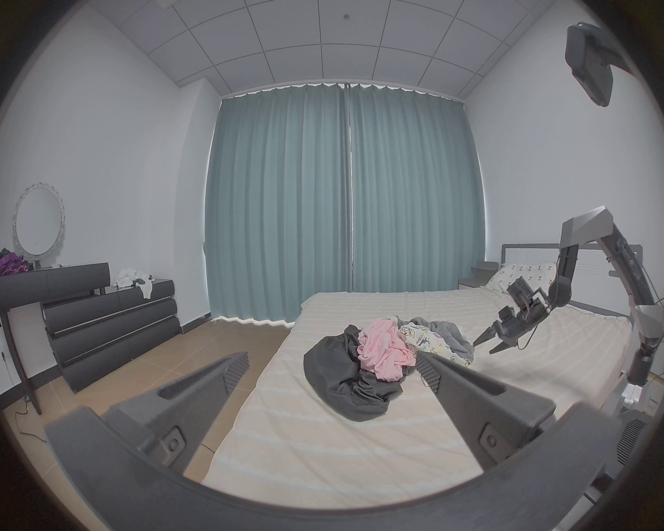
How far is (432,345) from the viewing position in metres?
0.49

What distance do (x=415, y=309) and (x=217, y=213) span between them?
212.9cm

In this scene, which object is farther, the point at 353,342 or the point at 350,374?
the point at 353,342

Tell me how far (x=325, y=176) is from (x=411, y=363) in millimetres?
1777

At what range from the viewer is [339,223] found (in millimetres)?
1764

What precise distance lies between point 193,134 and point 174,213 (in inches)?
36.25

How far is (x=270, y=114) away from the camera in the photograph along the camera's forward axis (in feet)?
5.50

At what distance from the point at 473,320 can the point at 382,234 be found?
3.909ft

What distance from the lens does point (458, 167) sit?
168.6cm

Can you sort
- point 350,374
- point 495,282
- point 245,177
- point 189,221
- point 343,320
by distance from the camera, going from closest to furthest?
point 350,374, point 343,320, point 495,282, point 189,221, point 245,177

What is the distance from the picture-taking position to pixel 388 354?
45.0 cm

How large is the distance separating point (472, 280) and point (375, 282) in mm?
1220

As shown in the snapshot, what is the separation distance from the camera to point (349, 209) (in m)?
1.76

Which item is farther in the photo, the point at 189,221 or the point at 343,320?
the point at 189,221

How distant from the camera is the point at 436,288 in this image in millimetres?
1806

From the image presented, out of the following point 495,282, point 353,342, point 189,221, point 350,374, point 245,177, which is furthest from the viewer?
point 245,177

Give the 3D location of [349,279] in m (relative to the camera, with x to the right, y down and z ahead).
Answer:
(0.194, 0.147, 1.807)

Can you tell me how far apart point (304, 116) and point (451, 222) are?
205.4cm

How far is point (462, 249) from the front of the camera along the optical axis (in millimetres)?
1784

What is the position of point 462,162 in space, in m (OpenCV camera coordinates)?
(1.595, -1.243, 1.677)

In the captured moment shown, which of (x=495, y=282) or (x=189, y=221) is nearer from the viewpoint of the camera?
(x=495, y=282)

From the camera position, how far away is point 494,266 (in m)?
1.53

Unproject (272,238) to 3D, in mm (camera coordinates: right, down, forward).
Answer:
(-601, -273, 1801)
